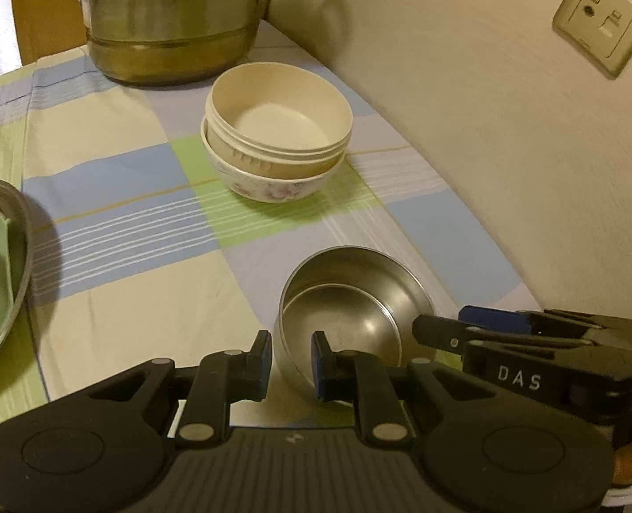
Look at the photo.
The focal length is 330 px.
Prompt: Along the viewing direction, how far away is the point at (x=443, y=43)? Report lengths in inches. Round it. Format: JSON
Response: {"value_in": 13}

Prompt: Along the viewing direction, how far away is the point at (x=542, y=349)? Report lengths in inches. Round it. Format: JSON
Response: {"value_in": 5}

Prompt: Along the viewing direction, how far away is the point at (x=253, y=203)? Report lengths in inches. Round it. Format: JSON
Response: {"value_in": 12}

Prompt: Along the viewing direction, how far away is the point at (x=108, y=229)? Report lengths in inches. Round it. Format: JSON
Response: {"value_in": 10}

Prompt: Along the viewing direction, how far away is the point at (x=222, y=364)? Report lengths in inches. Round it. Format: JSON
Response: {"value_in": 4}

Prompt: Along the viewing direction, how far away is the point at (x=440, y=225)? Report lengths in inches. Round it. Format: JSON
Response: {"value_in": 14}

